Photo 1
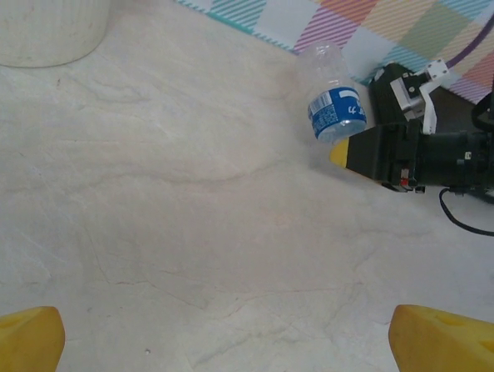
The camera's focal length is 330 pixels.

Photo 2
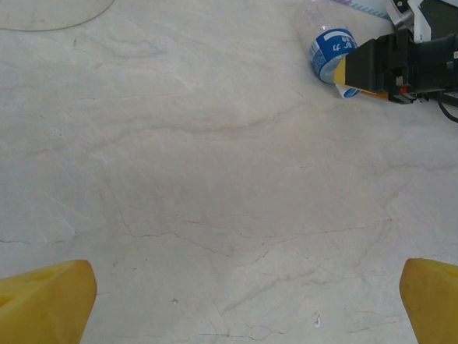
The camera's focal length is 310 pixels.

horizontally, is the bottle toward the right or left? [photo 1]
right

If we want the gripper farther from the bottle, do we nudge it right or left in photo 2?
left

